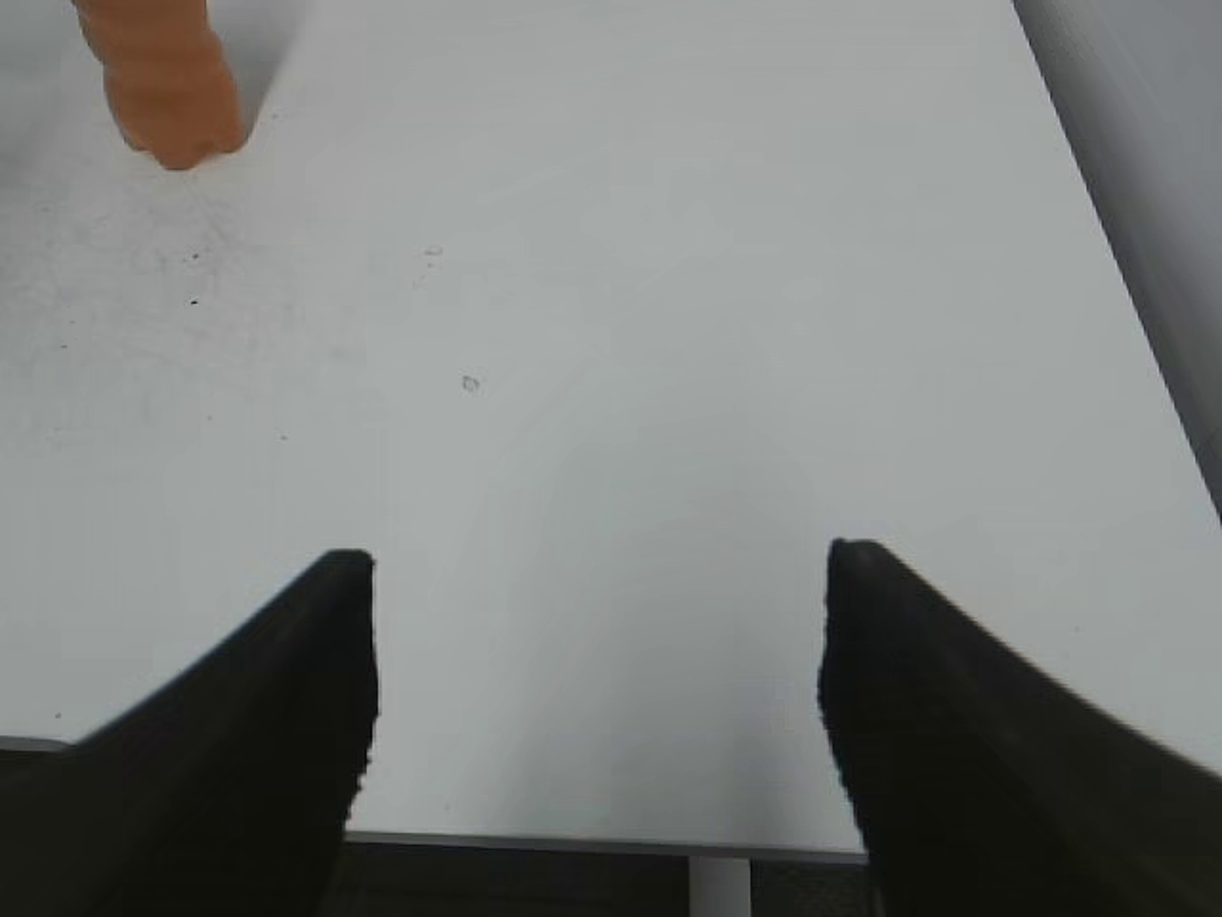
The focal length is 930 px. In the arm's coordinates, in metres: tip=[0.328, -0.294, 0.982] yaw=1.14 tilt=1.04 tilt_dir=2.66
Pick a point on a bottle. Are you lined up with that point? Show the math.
Bottle: pixel (172, 90)
Going straight down, the gripper lands at: (539, 903)
Offset right in the image ≈ -0.186 m
Offset up in the image ≈ 0.346 m
Image right, in the arm's axes = (cos(yaw), sin(yaw)) = (cos(1.14), sin(1.14)) = (0.418, 0.909)
Image up, in the arm's axes = (-sin(yaw), cos(yaw)) = (-0.909, 0.418)
Move = offset right × image right + offset up × image up = -0.186 × (0.418, 0.909) + 0.346 × (-0.909, 0.418) = (-0.392, -0.024) m
Goal = tip + move = (0.328, -0.294) + (-0.392, -0.024) = (-0.064, -0.318) m
Length of the move = √((-0.392)² + (-0.024)²) = 0.393 m
Lined up (within 0.02 m)? 0.393 ≥ 0.02, so no
